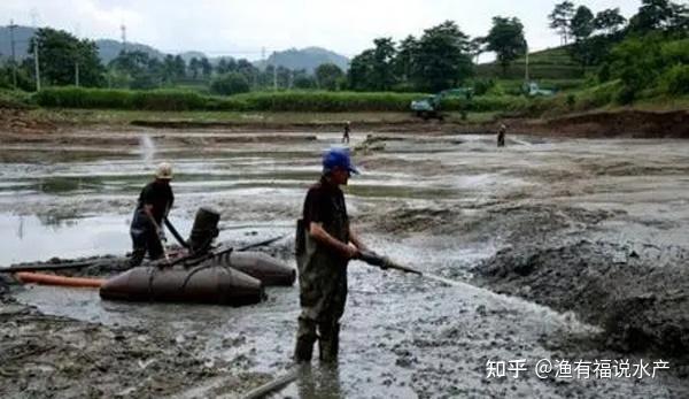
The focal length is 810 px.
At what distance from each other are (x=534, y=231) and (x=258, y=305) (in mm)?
5968

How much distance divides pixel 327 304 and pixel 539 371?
6.91 ft

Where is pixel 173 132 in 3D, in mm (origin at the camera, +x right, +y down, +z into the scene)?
(-10745, -4197, 51125)

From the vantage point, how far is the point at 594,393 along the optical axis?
705cm

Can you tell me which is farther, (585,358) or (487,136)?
(487,136)

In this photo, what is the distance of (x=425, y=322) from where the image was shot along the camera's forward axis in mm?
9492

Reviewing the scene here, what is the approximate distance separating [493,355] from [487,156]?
83.3ft

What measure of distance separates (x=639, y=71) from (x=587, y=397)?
42421 mm

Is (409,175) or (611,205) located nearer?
(611,205)

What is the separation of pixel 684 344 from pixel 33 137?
1665 inches

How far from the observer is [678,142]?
122 ft

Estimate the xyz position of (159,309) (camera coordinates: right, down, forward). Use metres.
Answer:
(-2.31, 1.38, 10.12)

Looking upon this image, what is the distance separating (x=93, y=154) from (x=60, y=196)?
16247 millimetres

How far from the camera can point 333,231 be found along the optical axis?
23.6ft

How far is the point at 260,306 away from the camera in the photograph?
10.3m

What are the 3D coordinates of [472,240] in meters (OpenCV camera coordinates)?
(2.29, 0.74, 14.54)

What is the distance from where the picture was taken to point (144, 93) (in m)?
65.2

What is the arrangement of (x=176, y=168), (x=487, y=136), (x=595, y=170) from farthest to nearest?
(x=487, y=136) → (x=176, y=168) → (x=595, y=170)

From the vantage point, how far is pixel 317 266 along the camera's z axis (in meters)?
7.25

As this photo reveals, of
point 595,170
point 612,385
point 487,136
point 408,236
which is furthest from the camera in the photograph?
point 487,136

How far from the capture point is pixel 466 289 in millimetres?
11156

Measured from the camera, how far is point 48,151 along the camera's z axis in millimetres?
38969

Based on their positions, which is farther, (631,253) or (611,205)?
(611,205)
